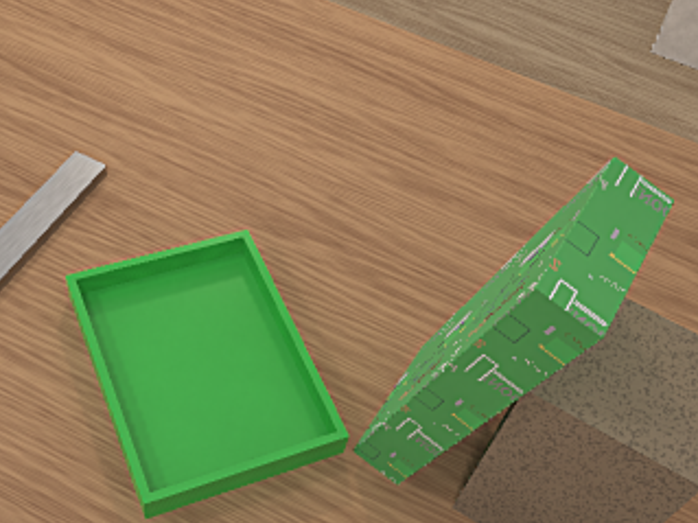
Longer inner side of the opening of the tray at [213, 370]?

About 15 cm.

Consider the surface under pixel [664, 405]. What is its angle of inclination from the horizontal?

About 0 degrees.

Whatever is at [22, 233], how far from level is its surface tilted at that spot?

About 1 degree.

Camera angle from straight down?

About 40 degrees.

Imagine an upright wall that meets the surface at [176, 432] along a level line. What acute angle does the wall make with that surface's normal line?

About 0 degrees.

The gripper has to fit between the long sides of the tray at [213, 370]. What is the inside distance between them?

About 11 cm.

